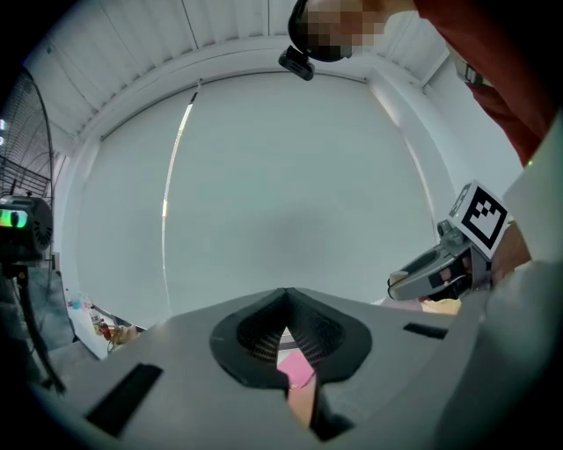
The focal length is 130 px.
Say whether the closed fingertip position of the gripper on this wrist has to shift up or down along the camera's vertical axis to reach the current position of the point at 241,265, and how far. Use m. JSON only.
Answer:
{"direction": "down", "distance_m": 0.143}

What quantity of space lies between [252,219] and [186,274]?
0.441 metres

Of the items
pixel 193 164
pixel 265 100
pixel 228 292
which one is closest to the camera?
pixel 228 292

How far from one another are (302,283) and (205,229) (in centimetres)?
52.5

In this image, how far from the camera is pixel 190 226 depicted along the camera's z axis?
595 millimetres

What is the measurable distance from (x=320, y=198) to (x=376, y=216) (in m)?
0.339

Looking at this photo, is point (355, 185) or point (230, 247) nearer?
point (230, 247)

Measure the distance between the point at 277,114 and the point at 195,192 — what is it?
0.705 metres

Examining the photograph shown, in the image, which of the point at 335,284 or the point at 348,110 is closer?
the point at 335,284

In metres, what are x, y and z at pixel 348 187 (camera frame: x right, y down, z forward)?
(0.355, -0.189, 0.655)

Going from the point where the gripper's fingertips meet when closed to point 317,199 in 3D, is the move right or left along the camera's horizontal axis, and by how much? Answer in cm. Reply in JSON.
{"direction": "right", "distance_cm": 16.2}

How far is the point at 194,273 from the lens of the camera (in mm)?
558

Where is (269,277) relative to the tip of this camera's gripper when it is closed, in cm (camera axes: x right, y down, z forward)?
(-6.6, 19.2, 45.9)

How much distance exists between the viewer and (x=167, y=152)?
26.42 inches

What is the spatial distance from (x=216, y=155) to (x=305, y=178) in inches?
20.48

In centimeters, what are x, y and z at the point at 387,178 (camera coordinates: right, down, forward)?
(65.7, -27.7, 68.2)

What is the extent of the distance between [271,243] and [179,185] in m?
0.619

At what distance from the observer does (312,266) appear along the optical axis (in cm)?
58.2

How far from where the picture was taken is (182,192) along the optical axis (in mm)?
623

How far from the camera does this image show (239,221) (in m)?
0.607

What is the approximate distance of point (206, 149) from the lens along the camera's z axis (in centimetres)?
67.2

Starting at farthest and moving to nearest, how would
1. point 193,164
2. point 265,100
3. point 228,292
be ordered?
point 265,100
point 193,164
point 228,292

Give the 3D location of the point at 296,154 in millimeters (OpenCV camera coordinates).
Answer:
(74, -377, 677)

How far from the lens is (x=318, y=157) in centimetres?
67.8

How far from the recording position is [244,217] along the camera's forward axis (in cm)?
61.0

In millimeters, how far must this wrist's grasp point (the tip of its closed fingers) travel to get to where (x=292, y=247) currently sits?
490

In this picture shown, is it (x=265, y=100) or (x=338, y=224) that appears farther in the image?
(x=265, y=100)
